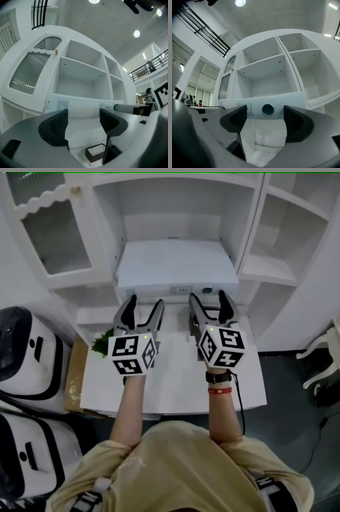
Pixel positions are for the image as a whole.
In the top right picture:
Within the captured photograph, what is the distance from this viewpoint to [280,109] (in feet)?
0.274

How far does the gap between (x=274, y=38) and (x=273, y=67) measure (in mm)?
342

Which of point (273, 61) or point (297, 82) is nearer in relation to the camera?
point (297, 82)

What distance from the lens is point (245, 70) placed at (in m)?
0.415

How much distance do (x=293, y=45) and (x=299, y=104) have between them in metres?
0.673

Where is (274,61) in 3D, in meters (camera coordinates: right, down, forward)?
(0.127, -0.157, 0.314)

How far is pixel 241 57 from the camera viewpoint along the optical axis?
51.4 centimetres

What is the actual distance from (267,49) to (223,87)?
628mm

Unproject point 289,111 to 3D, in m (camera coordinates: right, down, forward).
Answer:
(0.047, 0.043, 0.058)

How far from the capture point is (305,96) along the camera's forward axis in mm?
116

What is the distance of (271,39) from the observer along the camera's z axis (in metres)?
0.394

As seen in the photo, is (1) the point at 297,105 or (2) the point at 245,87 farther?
(2) the point at 245,87

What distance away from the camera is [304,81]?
31.8cm

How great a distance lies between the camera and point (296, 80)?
0.176m

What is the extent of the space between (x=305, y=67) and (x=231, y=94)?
0.677 metres

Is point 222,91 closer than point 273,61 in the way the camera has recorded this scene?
No

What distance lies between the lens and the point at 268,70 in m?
0.412
